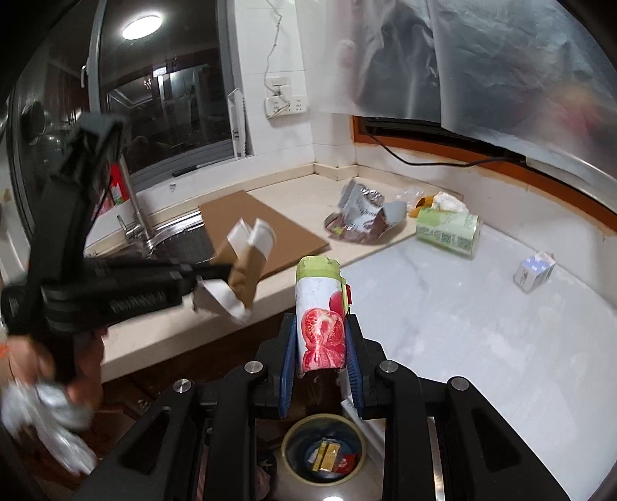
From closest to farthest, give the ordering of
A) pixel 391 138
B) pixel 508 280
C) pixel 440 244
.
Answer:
pixel 508 280
pixel 440 244
pixel 391 138

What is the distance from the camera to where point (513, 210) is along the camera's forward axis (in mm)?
349

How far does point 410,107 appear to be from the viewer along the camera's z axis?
432mm

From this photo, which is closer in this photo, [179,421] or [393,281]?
[179,421]

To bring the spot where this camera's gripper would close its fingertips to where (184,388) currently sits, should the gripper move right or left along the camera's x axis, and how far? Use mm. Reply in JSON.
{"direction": "left", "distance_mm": 45}

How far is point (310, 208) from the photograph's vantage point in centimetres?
56.2

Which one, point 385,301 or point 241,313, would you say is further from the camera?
point 385,301

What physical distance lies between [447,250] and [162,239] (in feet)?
2.28

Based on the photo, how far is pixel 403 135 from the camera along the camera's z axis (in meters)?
0.55

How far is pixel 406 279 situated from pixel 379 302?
0.194 ft

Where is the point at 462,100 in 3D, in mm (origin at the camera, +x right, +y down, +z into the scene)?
(244, -266, 273)

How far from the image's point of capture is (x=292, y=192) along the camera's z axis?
0.69 meters

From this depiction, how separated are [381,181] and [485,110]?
429 millimetres

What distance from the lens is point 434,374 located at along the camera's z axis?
0.651ft

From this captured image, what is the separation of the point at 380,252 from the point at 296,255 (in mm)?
133

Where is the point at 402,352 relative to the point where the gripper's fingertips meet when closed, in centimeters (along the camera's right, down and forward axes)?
(9.1, 5.9, 9.8)

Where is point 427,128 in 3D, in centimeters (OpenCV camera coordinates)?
(26.8, -31.4, 46.3)

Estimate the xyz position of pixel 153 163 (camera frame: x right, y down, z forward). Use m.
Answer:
(-0.611, -0.369, 0.700)

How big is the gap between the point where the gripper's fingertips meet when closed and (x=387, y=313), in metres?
0.17

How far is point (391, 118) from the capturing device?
52.5 centimetres

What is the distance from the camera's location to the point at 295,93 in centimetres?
70.9

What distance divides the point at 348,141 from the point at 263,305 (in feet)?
2.07

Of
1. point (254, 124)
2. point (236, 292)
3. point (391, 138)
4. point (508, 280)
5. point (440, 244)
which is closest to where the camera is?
point (236, 292)

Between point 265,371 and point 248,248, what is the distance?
11.5cm

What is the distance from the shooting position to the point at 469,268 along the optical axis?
0.32 meters

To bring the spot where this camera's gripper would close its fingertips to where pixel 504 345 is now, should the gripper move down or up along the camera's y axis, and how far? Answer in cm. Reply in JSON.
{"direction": "down", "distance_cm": 6.1}

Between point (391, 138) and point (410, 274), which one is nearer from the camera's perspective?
point (410, 274)
